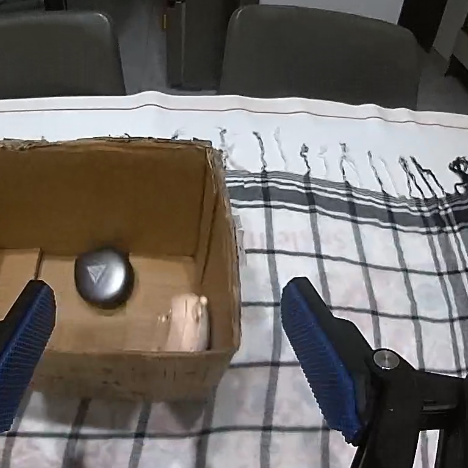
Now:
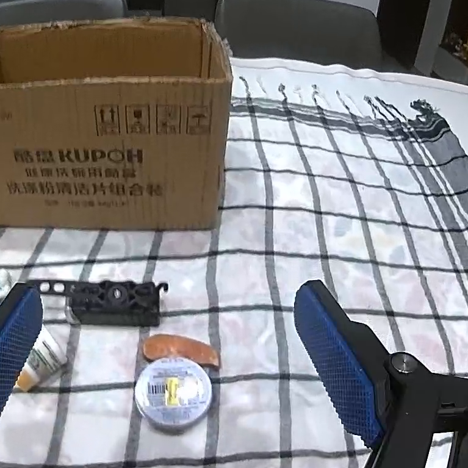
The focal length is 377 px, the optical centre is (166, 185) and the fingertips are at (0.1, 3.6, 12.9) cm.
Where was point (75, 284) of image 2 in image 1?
out of view
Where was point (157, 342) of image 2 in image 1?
out of view
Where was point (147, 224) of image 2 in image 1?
[134, 395]
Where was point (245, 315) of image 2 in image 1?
out of view
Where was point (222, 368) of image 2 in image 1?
out of view
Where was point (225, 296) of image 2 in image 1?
out of view
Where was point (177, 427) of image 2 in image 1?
out of view
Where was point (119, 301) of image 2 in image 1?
out of view
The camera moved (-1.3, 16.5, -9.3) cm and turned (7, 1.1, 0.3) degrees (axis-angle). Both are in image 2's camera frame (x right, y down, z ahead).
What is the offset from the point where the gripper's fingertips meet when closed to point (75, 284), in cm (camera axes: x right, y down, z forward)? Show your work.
Same point in image 1: out of view, so can't triangulate
Depth ≈ 26.1 cm
Right of the camera ≈ -6.6 cm
Down from the camera ≈ 7.2 cm
Offset = (right, down, depth) - fingertips = (-6.6, 7.2, 26.1) - (0.1, 3.6, 12.9) = (-6.7, 3.6, 13.2) cm
Between the fingers? no
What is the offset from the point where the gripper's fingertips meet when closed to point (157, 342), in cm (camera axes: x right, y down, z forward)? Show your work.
Same point in image 1: out of view, so can't triangulate
Depth ≈ 24.7 cm
Right of the camera ≈ -0.6 cm
Down from the camera ≈ 11.0 cm
Offset = (right, down, depth) - fingertips = (-0.6, 11.0, 24.7) - (0.1, 3.6, 12.9) = (-0.7, 7.4, 11.8) cm
Between the fingers? no
